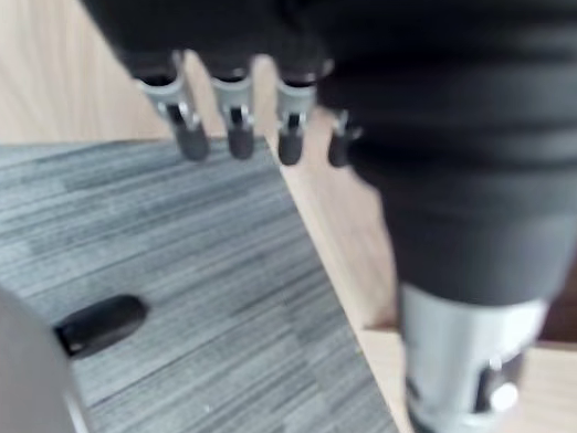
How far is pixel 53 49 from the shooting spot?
1.003 feet

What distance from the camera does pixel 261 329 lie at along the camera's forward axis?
59.1 cm

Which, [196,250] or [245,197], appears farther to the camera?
[245,197]

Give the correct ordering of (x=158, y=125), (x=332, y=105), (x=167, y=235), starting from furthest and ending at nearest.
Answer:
(x=167, y=235)
(x=158, y=125)
(x=332, y=105)

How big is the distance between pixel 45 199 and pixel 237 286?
12.64 inches

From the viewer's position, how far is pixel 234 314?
578mm

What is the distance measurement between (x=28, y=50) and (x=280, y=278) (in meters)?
0.470

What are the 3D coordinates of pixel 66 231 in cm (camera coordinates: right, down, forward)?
(-33.3, 2.3, 50.7)

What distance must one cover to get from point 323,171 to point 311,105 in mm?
534

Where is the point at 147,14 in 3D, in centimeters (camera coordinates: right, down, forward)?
(-2.7, -3.9, 6.7)

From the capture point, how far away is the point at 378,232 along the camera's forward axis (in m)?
0.668

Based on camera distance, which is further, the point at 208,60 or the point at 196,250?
the point at 196,250

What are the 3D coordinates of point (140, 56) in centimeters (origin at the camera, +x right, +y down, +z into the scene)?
(-3.8, -4.1, 8.8)

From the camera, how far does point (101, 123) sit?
1.480 feet

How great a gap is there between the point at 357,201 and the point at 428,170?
62.5 centimetres

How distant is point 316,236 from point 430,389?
1.950 ft

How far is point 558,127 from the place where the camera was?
43 mm

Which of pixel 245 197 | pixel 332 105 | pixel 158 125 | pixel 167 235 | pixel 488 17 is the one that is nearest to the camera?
pixel 488 17

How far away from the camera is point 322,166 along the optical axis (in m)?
0.648

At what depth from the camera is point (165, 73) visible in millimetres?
106

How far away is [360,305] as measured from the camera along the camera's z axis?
625 mm

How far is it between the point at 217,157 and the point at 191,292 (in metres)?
0.249

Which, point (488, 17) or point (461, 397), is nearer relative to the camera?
point (488, 17)
